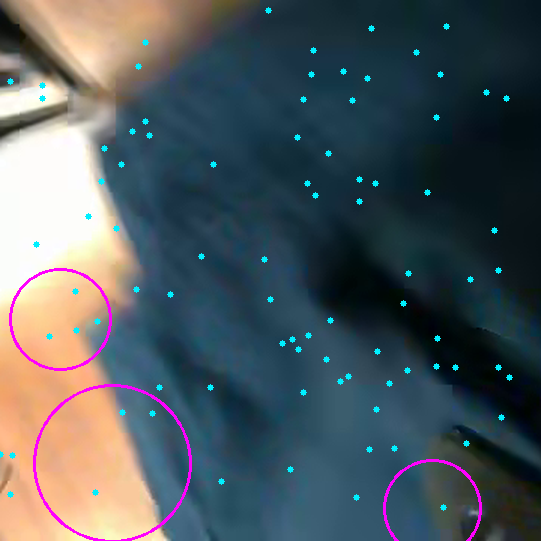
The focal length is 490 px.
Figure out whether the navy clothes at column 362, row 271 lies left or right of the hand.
right
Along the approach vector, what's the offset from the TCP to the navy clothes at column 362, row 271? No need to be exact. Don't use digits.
four inches
